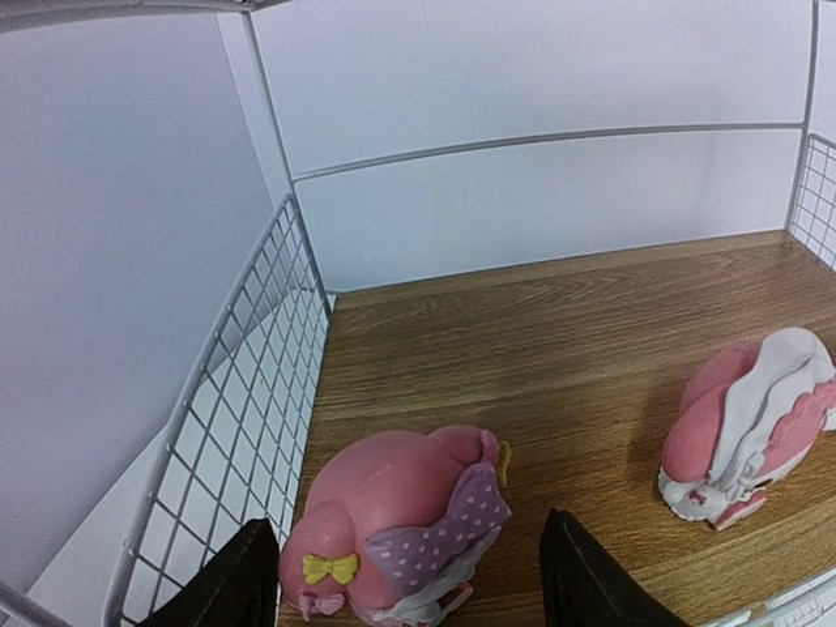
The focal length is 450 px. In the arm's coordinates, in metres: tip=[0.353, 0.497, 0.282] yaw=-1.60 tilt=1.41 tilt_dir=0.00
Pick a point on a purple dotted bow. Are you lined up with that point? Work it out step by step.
Purple dotted bow: pixel (408, 554)
Spot straight below the gripper: (405, 543)
Error right in the image ≈ 0.004 m
Error up in the image ≈ -0.013 m
Image right, in the arm's axes = (cos(yaw), sin(yaw)) = (cos(-1.60), sin(-1.60)) = (-0.029, -1.000)
Image up, in the arm's axes = (-sin(yaw), cos(yaw)) = (1.000, -0.029)
Move = error right · image right + error up · image up = 0.004 · (-0.029, -1.000) + (-0.013) · (1.000, -0.029) = (-0.013, -0.004) m
New position = tip + move = (0.353, 0.497) + (-0.013, -0.004) = (0.340, 0.493) m
Distance to move = √((-0.013)² + (-0.004)²) = 0.014 m
Lined up (within 0.02 m)? 0.014 < 0.02, so yes
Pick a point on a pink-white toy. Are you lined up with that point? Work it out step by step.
Pink-white toy: pixel (759, 404)
Spot straight below the gripper: (405, 543)
Error right in the image ≈ 0.081 m
Error up in the image ≈ 0.002 m
Image right, in the arm's axes = (cos(yaw), sin(yaw)) = (cos(-1.60), sin(-1.60)) = (-0.029, -1.000)
Image up, in the arm's axes = (-sin(yaw), cos(yaw)) = (1.000, -0.029)
Move = error right · image right + error up · image up = 0.081 · (-0.029, -1.000) + 0.002 · (1.000, -0.029) = (0.000, -0.081) m
New position = tip + move = (0.353, 0.497) + (0.000, -0.081) = (0.353, 0.416) m
Distance to move = √(0.000² + (-0.081)²) = 0.081 m
Lined up (within 0.02 m)? 0.081 ≥ 0.02, so no
